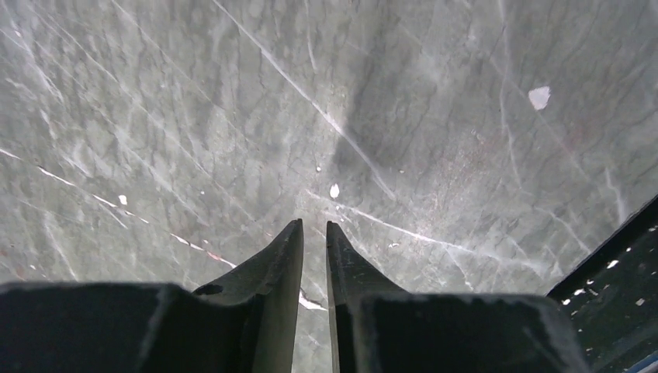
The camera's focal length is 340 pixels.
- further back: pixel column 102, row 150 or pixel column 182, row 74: pixel column 102, row 150
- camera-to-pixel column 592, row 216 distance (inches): 6.5
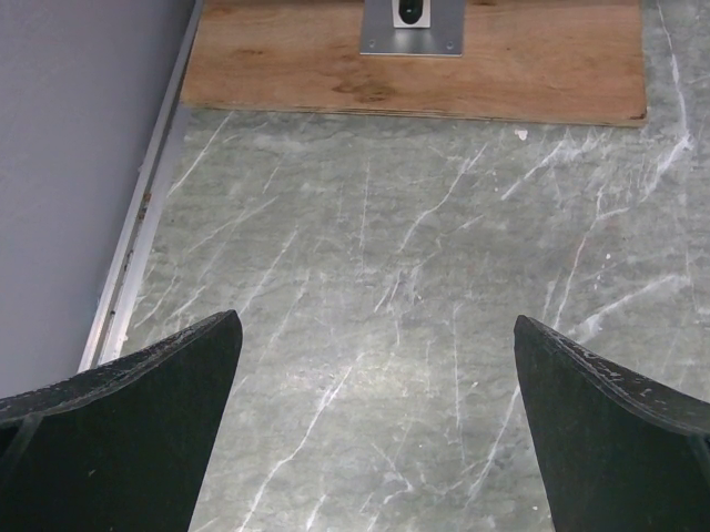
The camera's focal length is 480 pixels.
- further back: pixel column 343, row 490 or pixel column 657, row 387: pixel column 343, row 490
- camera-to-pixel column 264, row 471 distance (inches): 14.9
